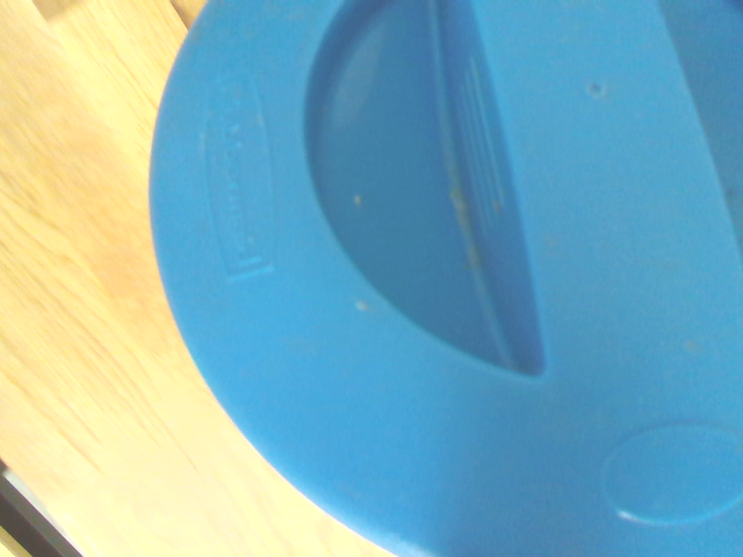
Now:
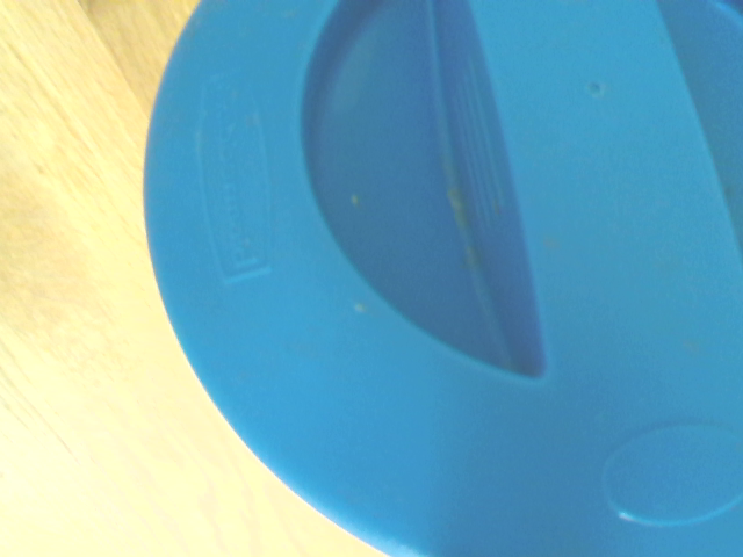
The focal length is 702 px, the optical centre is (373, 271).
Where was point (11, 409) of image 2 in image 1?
[148, 426]
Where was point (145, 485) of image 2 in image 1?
[269, 510]
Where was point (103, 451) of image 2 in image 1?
[230, 473]
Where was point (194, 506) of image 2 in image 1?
[315, 535]
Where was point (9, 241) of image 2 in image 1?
[150, 264]
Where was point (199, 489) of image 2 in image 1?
[319, 517]
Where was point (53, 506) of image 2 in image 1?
[184, 527]
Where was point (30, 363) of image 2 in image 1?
[166, 381]
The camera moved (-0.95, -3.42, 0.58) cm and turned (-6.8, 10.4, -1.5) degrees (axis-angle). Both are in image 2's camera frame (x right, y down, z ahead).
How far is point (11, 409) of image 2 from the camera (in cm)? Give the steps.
Match in image 1: (148, 426)
Lens distortion: small
Corrected for the turn = (148, 426) rotated by (6.8, -10.4, 1.5) degrees = (0, 341)
Disparity in y = 341 − 409 = -68 px
Pixels from centre = 341 − 271 = 70 px
Depth = (focal length × move down − pixels from centre × move ahead) / disparity = (702 × (-3.42) − 70 × 0.58) / (-68) = (-2400.84 − 40.6) / (-68) = -2441.44 / (-68) = 35.9 cm
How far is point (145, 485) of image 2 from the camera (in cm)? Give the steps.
Match in image 1: (269, 510)
Lens distortion: small
Corrected for the turn = (269, 510) rotated by (6.8, -10.4, 1.5) degrees = (134, 424)
Disparity in y = 424 − 485 = -61 px
Pixels from centre = 424 − 271 = 153 px
Depth = (focal length × move down − pixels from centre × move ahead) / disparity = (702 × (-3.42) − 153 × 0.58) / (-61) = (-2400.84 − 88.74) / (-61) = -2489.58 / (-61) = 40.8 cm
